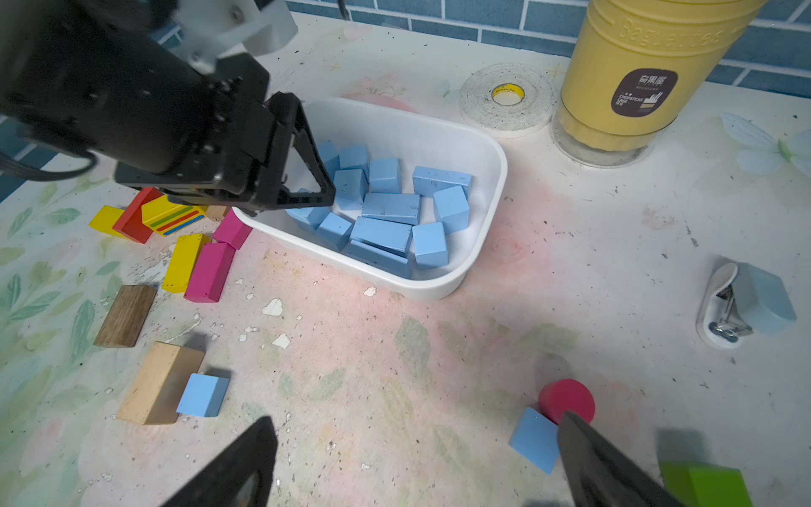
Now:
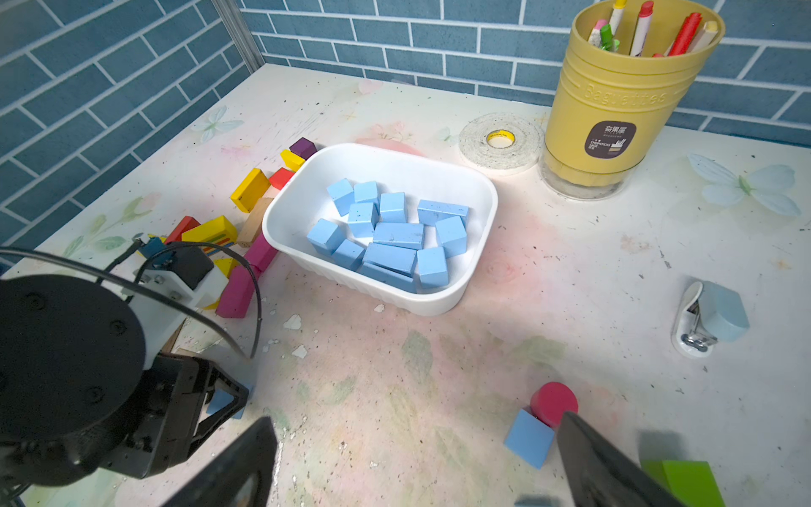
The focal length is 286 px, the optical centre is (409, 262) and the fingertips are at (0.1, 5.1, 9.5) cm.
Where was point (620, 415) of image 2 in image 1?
[637, 412]
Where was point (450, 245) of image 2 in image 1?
[451, 220]
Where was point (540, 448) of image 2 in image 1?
[550, 449]
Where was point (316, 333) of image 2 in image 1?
[299, 320]
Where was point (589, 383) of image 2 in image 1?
[604, 376]
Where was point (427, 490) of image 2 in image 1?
[424, 494]
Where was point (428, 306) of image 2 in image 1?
[426, 292]
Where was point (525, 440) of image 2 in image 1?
[533, 441]
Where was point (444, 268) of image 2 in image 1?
[443, 247]
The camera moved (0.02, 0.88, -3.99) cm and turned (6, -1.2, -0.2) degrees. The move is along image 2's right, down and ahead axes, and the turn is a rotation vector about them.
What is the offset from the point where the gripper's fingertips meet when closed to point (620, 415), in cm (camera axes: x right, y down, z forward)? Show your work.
Same point in image 1: (637, 412)
Lens distortion: small
Without the rotation = (637, 412) rotated by (-6, 1.2, 0.2) degrees = (662, 457)
Parallax in x = 662 - 620 = 42 px
Pixels from centre = 662 - 409 = 253 px
Depth = (focal length · move right - pixels from centre · move ahead) / parallax = (286 · 0.02 - 253 · (-3.99)) / 42 = (5.72 - (-1009.47)) / 42 = 1015.19 / 42 = 24.2 cm
Right of the camera ≈ 17.8 cm
Down from the camera ≈ 12.1 cm
From the fingertips = (right, down, depth) - fingertips = (17.8, 12.1, 24.2) - (0.1, 5.1, 9.5) = (17.7, 7.0, 14.7) cm
If I closed now, would that point be between the fingertips? no
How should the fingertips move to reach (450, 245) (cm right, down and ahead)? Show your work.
Same point in image 1: (451, 220)
Lens distortion: small
Without the rotation = (451, 220) rotated by (-6, 1.2, 0.2) degrees = (457, 250)
Parallax in x = 457 - 450 = 7 px, too small to triangulate
Estimated depth ≈ 32.8 cm
Right of the camera = (x - centre x) · depth / focal length = (450 - 409) · 32.8 / 286 = 4.7 cm
Down from the camera = (y - centre y) · depth / focal length = (245 - 262) · 32.8 / 286 = -1.9 cm
From the fingertips = (right, down, depth) - fingertips = (4.7, -1.9, 32.8) - (0.1, 5.1, 9.5) = (4.6, -7.0, 23.3) cm
If I closed now, would that point be between the fingertips? no
